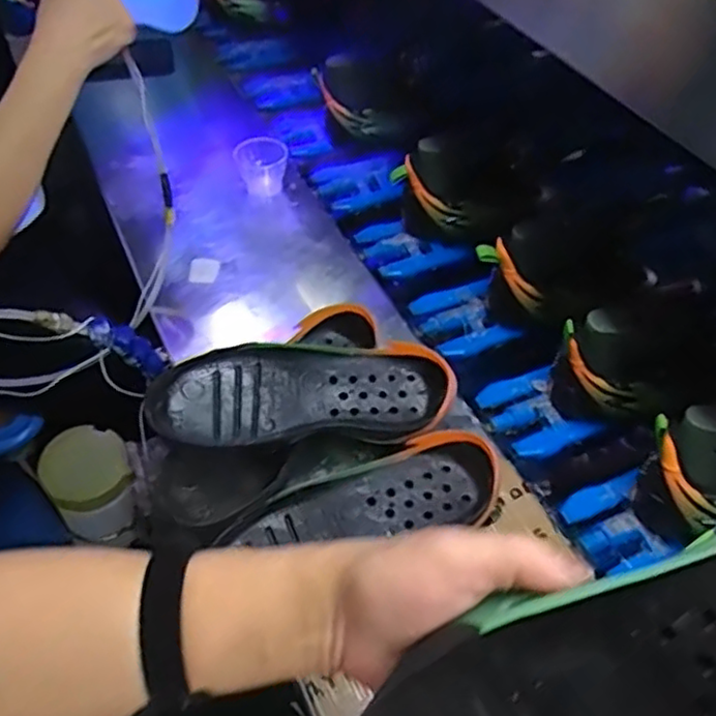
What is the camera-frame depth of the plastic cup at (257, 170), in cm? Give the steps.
Edges: (260, 136), (260, 197)
Real size across the view ≈ 7.6 cm
Size in the image = 197 - 136 = 61 px
Focal length ≈ 690 px
Depth = focal length * real size / size in the image = 690 * 7.6 / 61 = 86.0 cm
